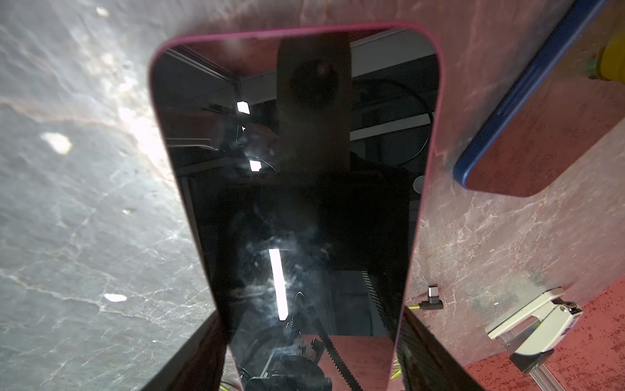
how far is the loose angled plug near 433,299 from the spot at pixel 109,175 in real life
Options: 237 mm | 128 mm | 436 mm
237 mm
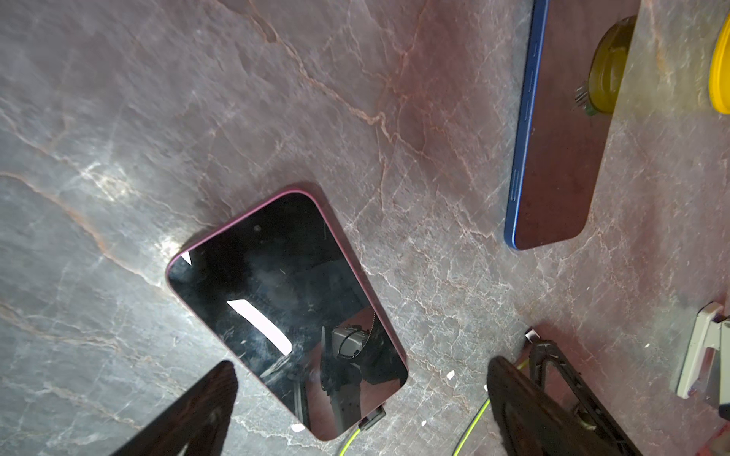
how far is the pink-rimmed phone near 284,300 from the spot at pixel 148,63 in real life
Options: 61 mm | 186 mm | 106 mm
106 mm
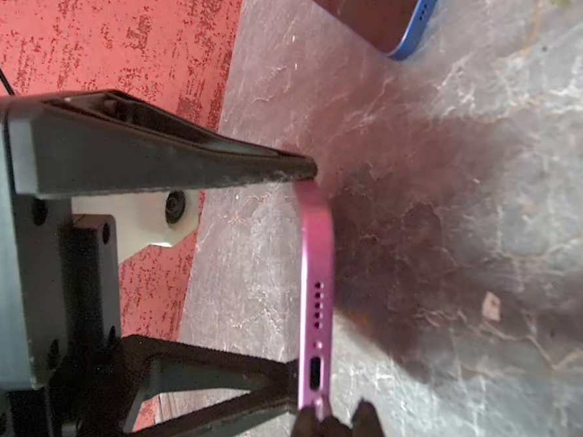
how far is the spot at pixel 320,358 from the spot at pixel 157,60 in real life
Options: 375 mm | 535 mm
535 mm
